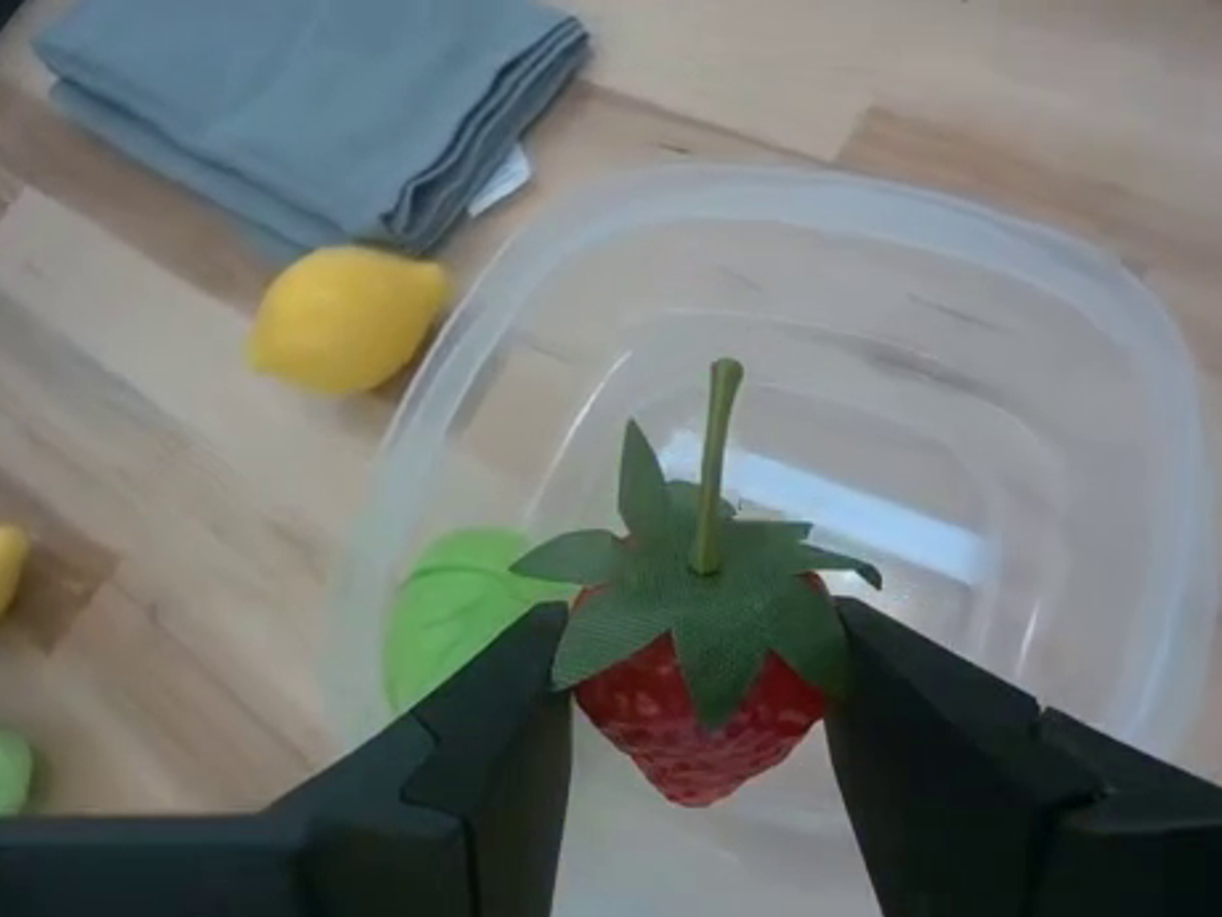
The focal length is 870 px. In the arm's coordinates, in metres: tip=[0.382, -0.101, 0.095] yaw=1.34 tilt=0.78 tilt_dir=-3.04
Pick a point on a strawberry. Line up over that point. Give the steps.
Strawberry: at (697, 668)
Going straight down, the gripper lands at: (697, 629)
Offset right in the image ~ 0.004 m
Offset up in the image ~ -0.007 m
Image right, in the arm's axes = (cos(yaw), sin(yaw)) = (cos(1.34), sin(1.34)) = (0.229, 0.973)
Image up, in the arm's axes = (-sin(yaw), cos(yaw)) = (-0.973, 0.229)
Move = offset right * image right + offset up * image up = 0.004 * (0.229, 0.973) + (-0.007) * (-0.973, 0.229) = (0.008, 0.002) m
Target = tip + move = (0.382, -0.101) + (0.008, 0.002) = (0.390, -0.099) m
Length of the move = sqrt(0.008**2 + 0.002**2) = 0.008 m
Lined up before the move (within 0.02 m)? 0.008 < 0.02, so yes
